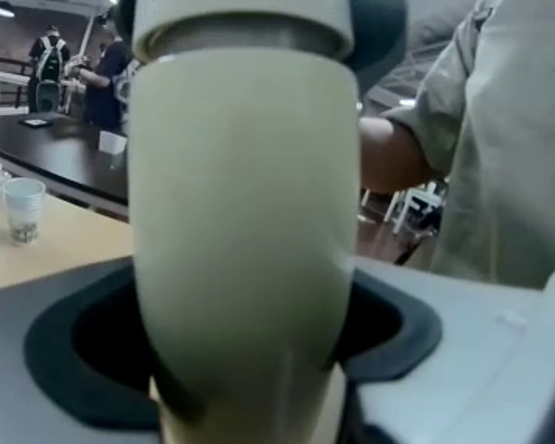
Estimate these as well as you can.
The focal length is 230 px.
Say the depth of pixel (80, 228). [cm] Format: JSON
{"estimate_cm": 39.9}
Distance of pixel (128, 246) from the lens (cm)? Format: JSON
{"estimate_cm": 43.4}
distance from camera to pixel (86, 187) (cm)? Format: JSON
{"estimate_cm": 52.3}
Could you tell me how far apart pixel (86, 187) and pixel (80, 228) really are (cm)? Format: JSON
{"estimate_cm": 20.2}
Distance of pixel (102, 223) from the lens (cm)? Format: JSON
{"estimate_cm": 44.5}
